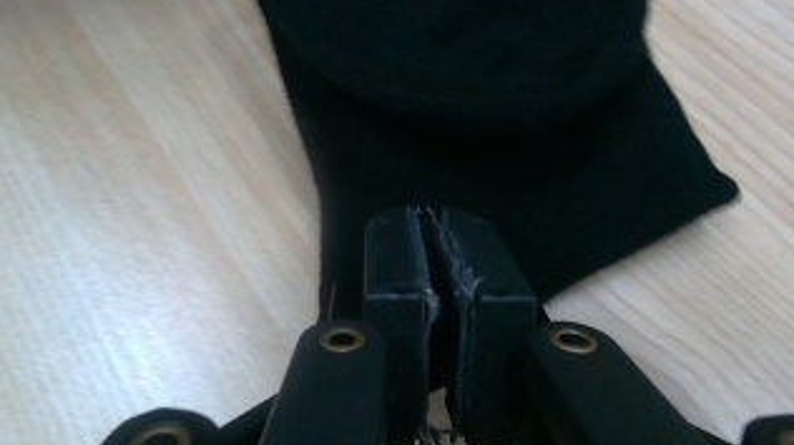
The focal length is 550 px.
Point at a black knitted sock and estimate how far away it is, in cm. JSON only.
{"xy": [483, 104], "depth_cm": 10.2}
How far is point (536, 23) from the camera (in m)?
0.12
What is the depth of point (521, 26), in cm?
11.8
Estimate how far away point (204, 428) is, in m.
0.06
